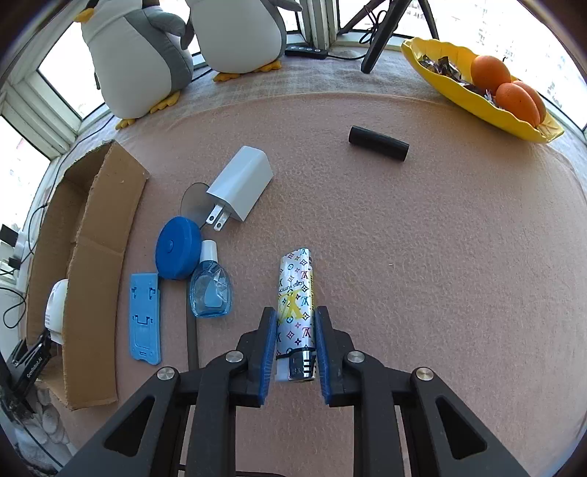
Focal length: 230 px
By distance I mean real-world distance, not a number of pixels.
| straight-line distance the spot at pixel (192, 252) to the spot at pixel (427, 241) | 169 mm |
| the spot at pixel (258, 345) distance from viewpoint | 84 mm |
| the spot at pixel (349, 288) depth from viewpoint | 144 mm |
